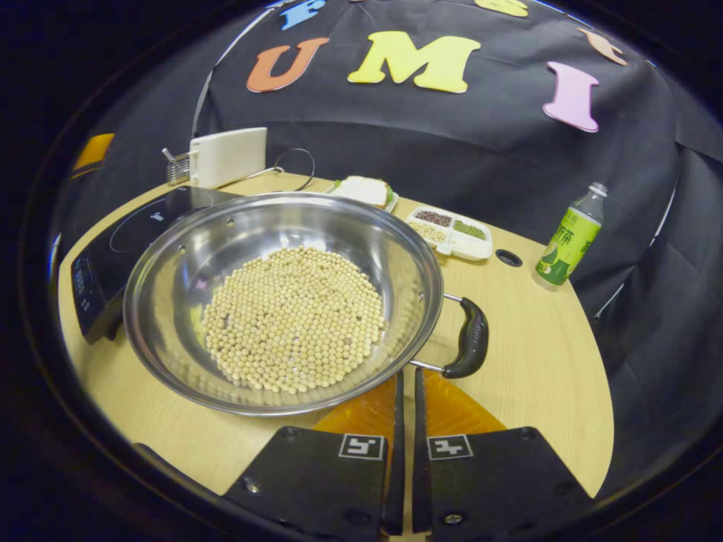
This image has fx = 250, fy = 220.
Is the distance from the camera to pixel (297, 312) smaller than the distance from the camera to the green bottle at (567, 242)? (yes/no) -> Yes.
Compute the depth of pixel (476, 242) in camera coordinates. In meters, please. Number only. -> 0.371
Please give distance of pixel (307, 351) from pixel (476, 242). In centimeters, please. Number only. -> 33.0
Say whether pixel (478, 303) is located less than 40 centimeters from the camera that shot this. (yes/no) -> Yes.
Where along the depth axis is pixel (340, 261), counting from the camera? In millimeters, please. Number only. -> 245
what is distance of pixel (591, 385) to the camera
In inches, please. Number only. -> 5.7
